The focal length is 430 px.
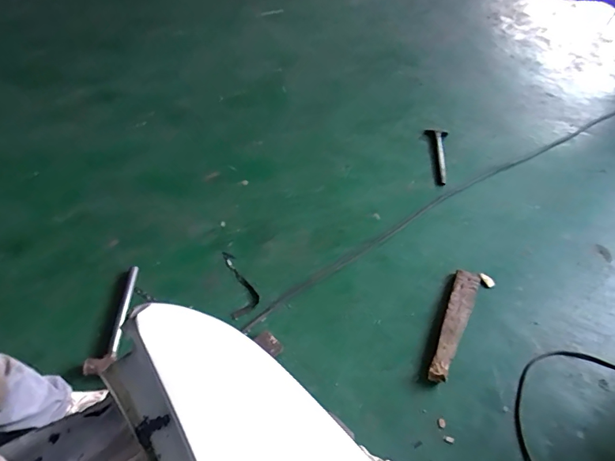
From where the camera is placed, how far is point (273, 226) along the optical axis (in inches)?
60.76

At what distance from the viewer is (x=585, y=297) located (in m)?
1.411

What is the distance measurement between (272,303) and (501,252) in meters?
0.797

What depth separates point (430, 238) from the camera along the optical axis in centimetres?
151.3

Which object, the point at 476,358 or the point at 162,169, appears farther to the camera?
the point at 162,169

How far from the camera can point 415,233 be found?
151.8 centimetres

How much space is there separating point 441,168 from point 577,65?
1.109m

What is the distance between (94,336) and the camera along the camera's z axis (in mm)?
1194

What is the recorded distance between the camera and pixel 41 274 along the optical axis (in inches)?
54.22

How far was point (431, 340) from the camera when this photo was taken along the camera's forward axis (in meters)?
1.274

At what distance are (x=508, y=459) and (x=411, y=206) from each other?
32.76 inches

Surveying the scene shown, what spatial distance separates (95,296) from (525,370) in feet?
4.229

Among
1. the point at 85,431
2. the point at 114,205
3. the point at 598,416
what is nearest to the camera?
the point at 85,431

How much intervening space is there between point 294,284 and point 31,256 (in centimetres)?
87.8

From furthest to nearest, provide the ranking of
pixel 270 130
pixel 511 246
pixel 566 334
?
pixel 270 130
pixel 511 246
pixel 566 334

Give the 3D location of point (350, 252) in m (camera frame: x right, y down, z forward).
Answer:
(0.142, 0.072, 1.435)

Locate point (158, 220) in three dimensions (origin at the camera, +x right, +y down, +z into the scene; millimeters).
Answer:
(-555, -38, 1596)

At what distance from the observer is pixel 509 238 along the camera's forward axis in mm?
1496

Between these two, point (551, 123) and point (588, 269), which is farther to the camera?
point (551, 123)

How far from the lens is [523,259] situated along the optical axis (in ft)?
4.816

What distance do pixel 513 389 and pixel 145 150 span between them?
1.599 metres

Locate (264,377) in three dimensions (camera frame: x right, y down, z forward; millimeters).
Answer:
(-52, 177, 518)

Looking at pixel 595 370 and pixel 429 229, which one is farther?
pixel 429 229
